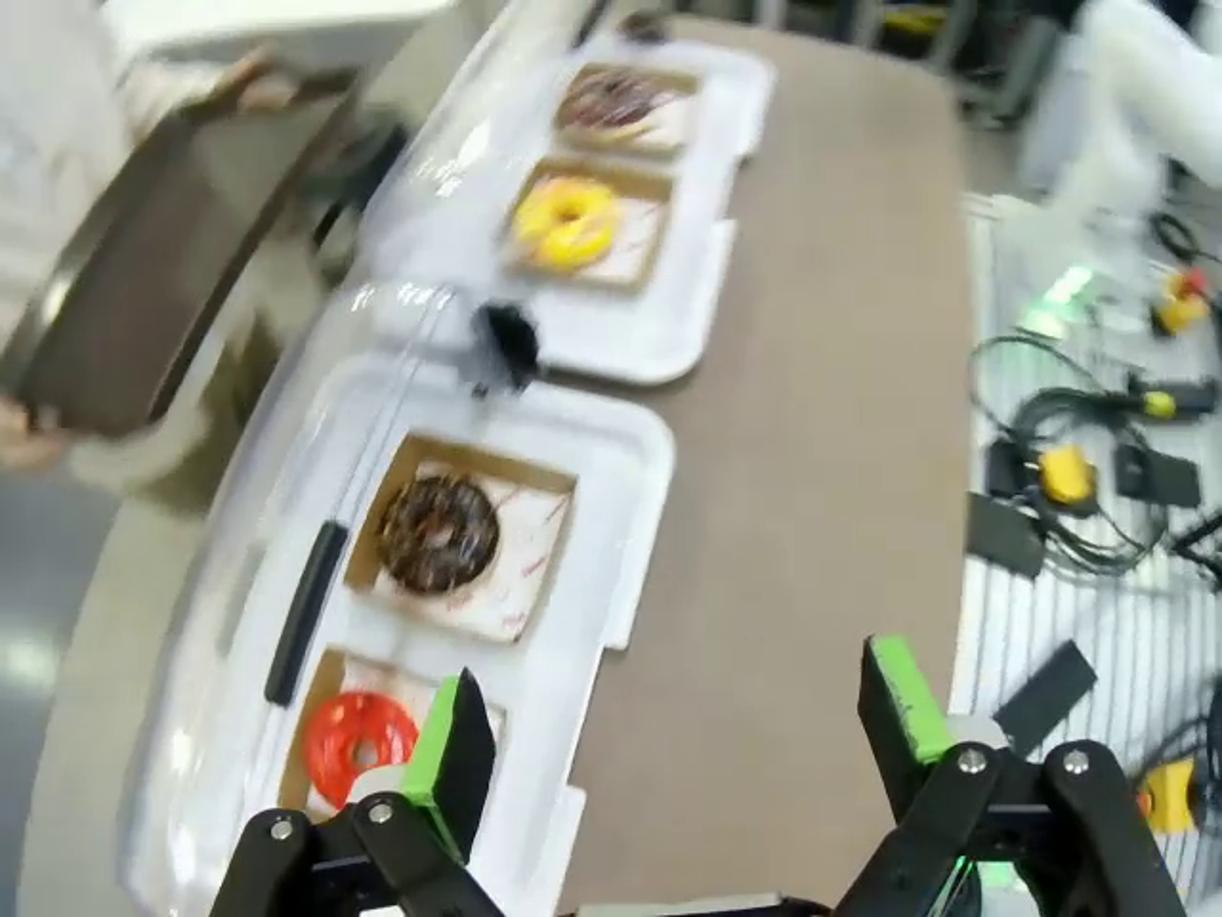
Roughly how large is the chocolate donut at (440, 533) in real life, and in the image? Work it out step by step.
Physical size ≈ 8.9 cm
Edges: (394, 578), (481, 491)
Size in pixels = √((481 − 394)² + (578 − 491)²) = 123 px
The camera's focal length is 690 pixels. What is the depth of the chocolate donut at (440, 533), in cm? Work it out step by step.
Distance = focal length × physical size ÷ size in pixels = 690 × 8.9 ÷ 123 = 49.9 cm
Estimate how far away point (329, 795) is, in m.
0.407
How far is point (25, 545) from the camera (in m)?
1.466
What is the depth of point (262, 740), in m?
0.454
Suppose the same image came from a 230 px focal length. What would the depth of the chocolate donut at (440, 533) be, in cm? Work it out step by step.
Distance = focal length × physical size ÷ size in pixels = 230 × 8.9 ÷ 123 = 16.6 cm
